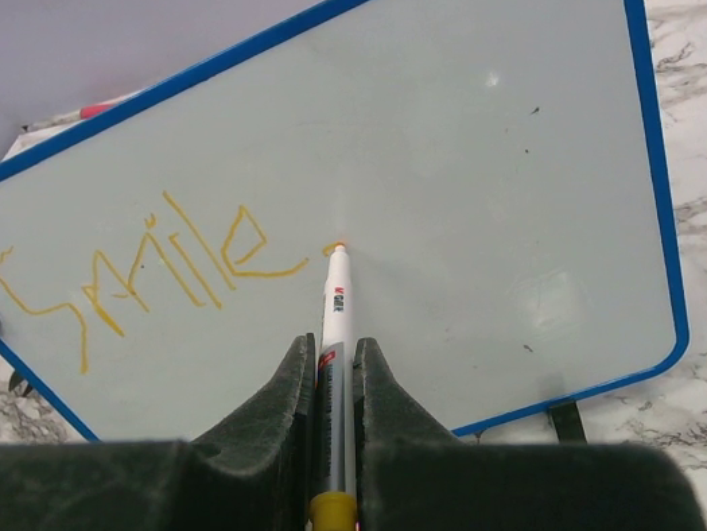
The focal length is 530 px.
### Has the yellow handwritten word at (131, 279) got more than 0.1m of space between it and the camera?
yep

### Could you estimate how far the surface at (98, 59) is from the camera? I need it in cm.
67.6cm

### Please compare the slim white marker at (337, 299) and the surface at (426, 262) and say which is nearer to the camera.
the slim white marker at (337, 299)

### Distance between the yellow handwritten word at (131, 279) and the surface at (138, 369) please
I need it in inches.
2.0in

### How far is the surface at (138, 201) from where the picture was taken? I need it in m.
0.209m

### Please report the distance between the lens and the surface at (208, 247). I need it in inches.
8.6in

